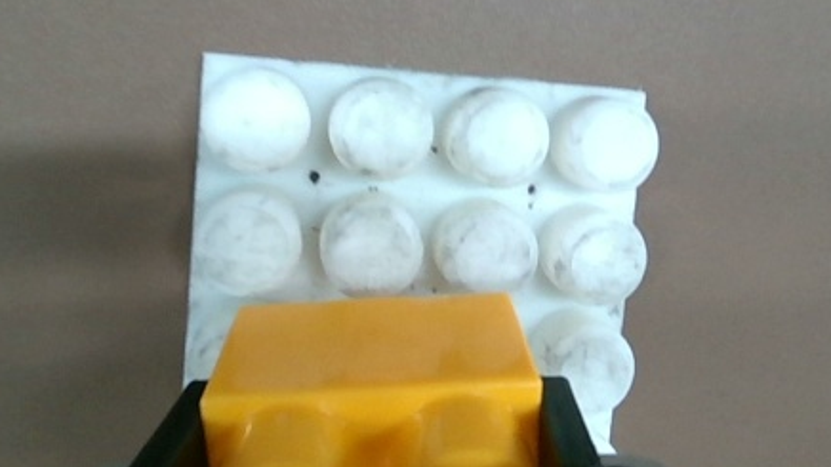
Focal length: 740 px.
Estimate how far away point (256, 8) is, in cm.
20.5
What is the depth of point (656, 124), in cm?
22.8
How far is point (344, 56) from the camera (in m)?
0.21
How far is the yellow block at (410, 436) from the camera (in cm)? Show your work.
Physical size ≈ 6.1 cm
Opposite edges: (209, 440), (536, 435)
Size in the image = √((536 - 209)² + (440 - 435)²) = 327 px
Depth = focal length · physical size / size in the image = 740 · 6.1 / 327 = 13.8 cm
